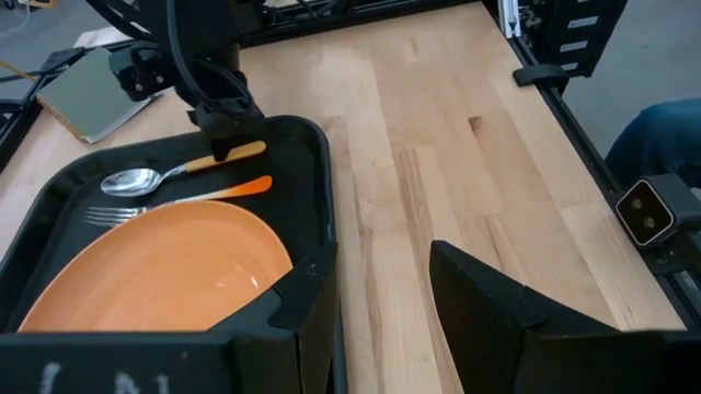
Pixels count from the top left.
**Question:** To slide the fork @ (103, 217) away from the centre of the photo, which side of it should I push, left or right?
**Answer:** right

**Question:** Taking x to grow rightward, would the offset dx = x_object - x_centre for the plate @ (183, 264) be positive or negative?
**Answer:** negative

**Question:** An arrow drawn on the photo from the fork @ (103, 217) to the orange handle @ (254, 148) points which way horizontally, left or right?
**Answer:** right

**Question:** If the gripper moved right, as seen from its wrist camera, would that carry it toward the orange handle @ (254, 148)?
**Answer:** no

